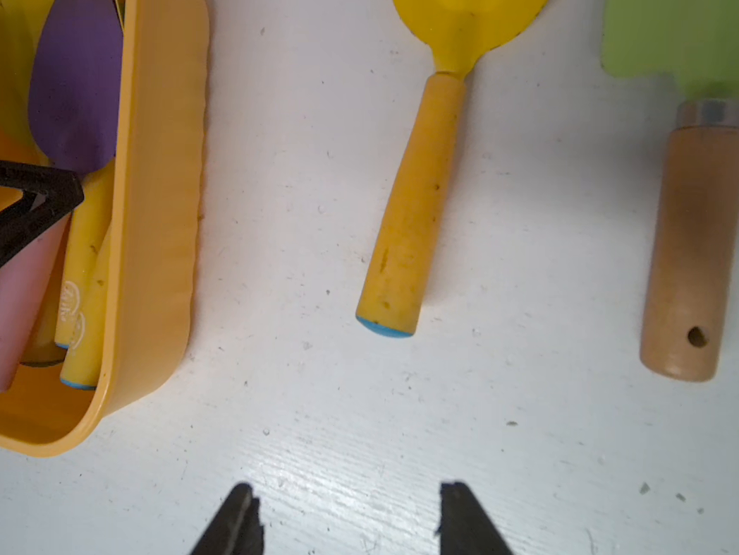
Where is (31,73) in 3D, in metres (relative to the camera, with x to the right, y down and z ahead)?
(-0.182, -0.102, 0.237)

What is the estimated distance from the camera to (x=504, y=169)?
7.92 inches

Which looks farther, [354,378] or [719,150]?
[354,378]

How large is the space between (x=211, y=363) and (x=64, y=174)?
112mm

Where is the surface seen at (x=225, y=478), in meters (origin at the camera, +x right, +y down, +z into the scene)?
(-0.076, 0.096, 0.252)

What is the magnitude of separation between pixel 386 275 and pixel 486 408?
0.071 m

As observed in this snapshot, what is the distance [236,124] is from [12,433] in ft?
0.565

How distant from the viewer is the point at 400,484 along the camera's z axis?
0.730ft

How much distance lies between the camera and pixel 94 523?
0.282 meters

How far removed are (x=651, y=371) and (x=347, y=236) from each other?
0.129 m

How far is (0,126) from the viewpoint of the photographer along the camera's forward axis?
25.7cm

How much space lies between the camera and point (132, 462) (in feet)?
0.889

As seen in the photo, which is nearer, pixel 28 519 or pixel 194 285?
pixel 194 285

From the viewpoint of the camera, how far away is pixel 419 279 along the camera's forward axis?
0.189 m

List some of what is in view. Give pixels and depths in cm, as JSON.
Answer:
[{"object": "purple shovel", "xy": [74, 66], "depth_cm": 23.1}, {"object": "yellow-orange storage box", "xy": [165, 111], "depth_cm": 20.3}, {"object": "wooden handle", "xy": [697, 241], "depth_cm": 16.3}, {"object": "yellow shovel", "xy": [457, 37], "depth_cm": 19.5}]

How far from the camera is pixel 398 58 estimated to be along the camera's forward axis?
0.696ft

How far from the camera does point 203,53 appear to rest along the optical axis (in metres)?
0.232

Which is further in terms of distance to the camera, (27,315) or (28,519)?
(28,519)
